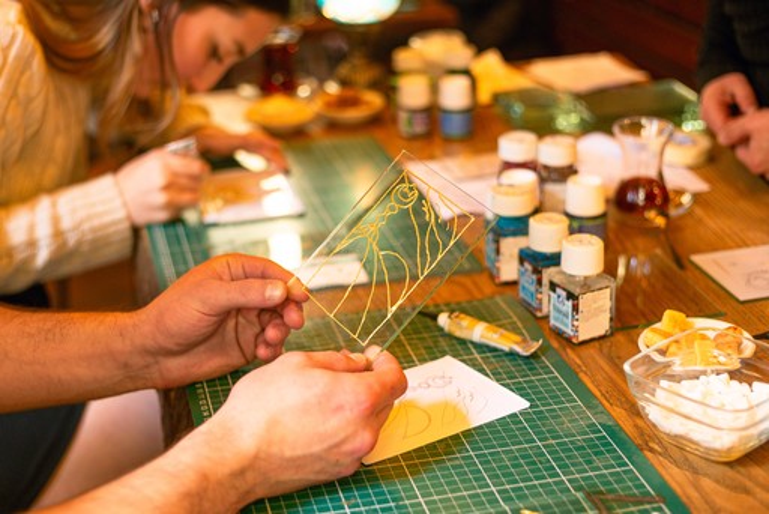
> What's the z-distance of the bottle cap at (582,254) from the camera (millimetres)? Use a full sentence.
The bottle cap at (582,254) lies at roughly 1002mm from the camera.
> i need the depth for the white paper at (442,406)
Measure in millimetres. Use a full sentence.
The image puts the white paper at (442,406) at a depth of 978mm.
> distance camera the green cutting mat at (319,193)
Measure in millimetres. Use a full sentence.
Looking through the camera, the green cutting mat at (319,193) is about 1349mm away.
